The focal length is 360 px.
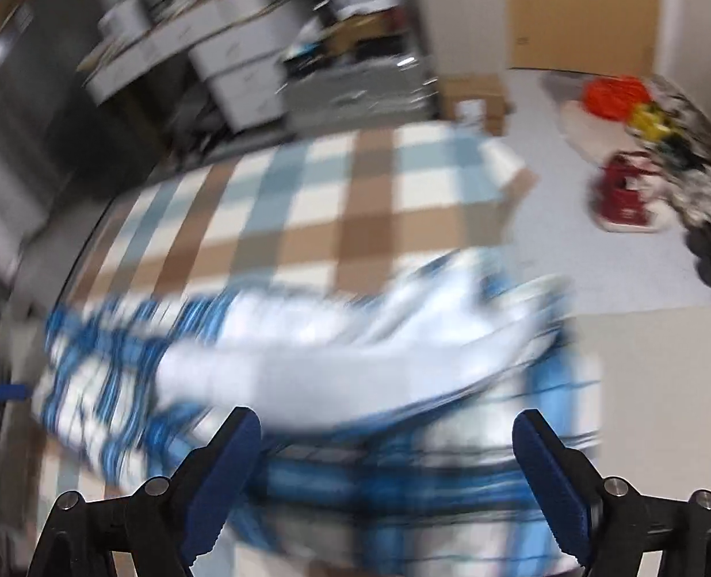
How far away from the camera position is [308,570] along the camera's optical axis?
0.19 m

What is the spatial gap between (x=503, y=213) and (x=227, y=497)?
0.34 m

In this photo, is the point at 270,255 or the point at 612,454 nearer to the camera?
the point at 612,454

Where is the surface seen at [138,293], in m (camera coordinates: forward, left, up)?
(0.409, 0.288, -0.002)

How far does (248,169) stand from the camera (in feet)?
1.62

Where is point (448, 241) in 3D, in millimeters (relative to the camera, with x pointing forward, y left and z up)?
(317, -85, 44)

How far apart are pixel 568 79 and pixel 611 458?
5.701ft

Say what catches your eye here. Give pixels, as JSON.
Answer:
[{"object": "shirt", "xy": [320, 376]}]

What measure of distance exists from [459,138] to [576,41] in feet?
4.78

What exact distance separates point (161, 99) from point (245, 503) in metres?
2.07

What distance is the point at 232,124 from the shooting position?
1347 mm

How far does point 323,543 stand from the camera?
7.61 inches

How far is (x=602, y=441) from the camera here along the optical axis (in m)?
0.16

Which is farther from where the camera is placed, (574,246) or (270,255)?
(574,246)

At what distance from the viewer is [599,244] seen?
0.75 meters

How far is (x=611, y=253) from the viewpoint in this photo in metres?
0.73

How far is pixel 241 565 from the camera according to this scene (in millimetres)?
200

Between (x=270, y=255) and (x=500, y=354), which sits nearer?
(x=500, y=354)
